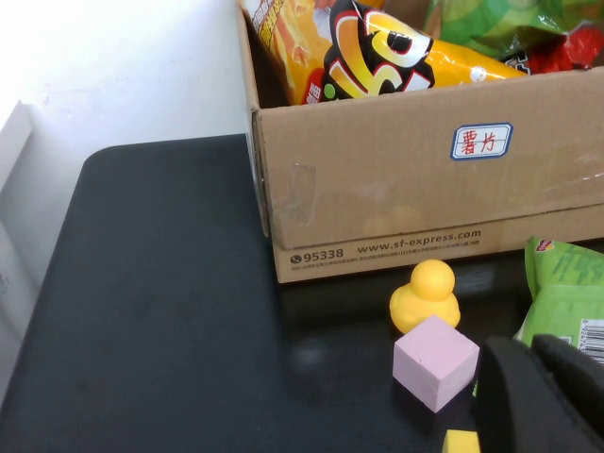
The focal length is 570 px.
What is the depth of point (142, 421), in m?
0.36
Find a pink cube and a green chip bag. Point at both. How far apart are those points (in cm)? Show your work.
Pink cube: at (435, 358), depth ≈ 34.9 cm
Green chip bag: at (500, 28), depth ≈ 37.5 cm
Offset across the image ≈ 21.5 cm
Depth offset = 37.5 − 34.9 = 2.6 cm
Distance = √(offset across the image² + depth offset²) = √(21.5² + 2.6²) = 21.7 cm
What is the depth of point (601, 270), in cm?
35.9
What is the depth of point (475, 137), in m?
0.37
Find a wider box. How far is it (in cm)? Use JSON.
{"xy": [382, 181], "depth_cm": 38.3}
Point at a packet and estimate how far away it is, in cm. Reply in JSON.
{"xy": [334, 49], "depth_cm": 36.6}
